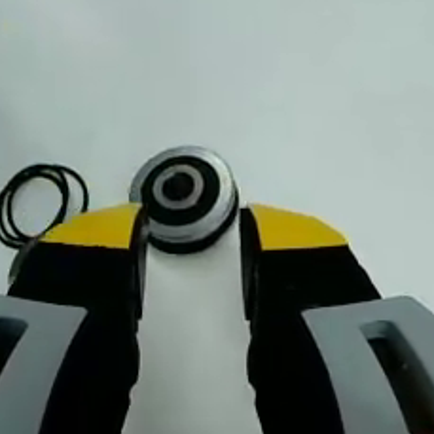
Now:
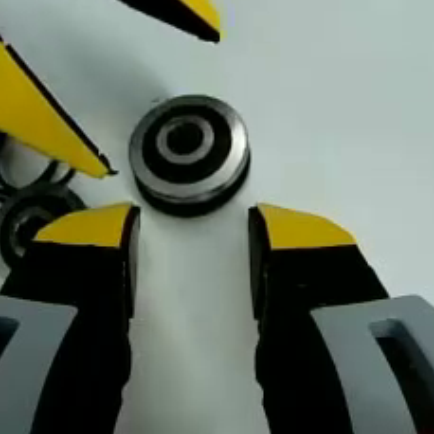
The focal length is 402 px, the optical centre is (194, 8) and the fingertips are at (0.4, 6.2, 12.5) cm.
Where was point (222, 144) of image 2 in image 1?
[211, 190]
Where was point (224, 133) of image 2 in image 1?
[213, 180]
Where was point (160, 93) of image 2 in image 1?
[154, 145]
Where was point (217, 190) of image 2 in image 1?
[208, 230]
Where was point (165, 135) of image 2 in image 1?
[161, 184]
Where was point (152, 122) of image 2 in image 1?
[149, 172]
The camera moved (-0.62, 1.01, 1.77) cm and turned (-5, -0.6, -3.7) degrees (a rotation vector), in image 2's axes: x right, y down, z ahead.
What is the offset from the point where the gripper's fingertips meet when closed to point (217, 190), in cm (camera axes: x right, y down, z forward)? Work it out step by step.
Same point in image 1: (208, 230)
Lens distortion: too large to triangulate
Estimated depth ≈ 12.2 cm
Right of the camera ≈ 0.7 cm
Down from the camera ≈ 6.0 cm
From the fingertips = (right, down, depth) − fingertips = (0.7, 6.0, 12.2) − (0.4, 6.2, 12.5) = (0.3, -0.2, -0.3) cm
If I closed now, would that point be between the fingertips? yes
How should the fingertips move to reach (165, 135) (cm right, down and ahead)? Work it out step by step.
Same point in image 1: (161, 184)
Lens distortion: too large to triangulate
Estimated depth ≈ 13.5 cm
Right of the camera = (x − centre x) × depth ÷ focal length = (165 − 194) × 13.5 ÷ 402 = -1.0 cm
Down from the camera = (y − centre y) × depth ÷ focal length = (135 − 8) × 13.5 ÷ 402 = 4.3 cm
From the fingertips = (right, down, depth) − fingertips = (-1.0, 4.3, 13.5) − (0.4, 6.2, 12.5) = (-1.4, -1.9, 1.0) cm
If I closed now, would that point be between the fingertips? maybe
